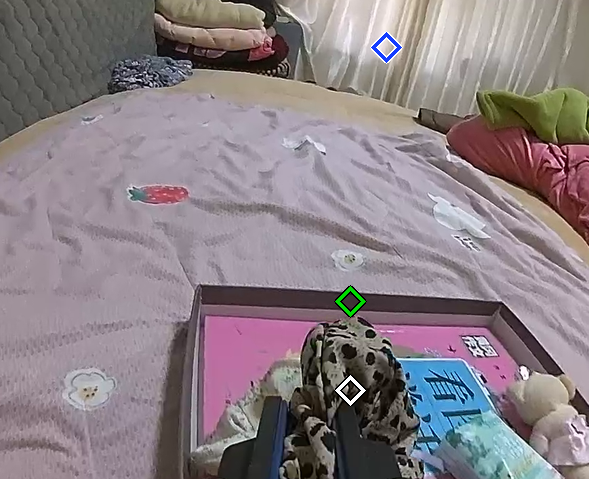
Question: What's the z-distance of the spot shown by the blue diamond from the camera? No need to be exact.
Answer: Approx. 2.55 m

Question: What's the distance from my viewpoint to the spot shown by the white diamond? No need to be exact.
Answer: Approx. 0.11 m

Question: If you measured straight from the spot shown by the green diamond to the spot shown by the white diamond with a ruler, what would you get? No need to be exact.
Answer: Approx. 0.25 m

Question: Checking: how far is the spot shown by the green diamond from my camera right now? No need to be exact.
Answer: Approx. 0.36 m

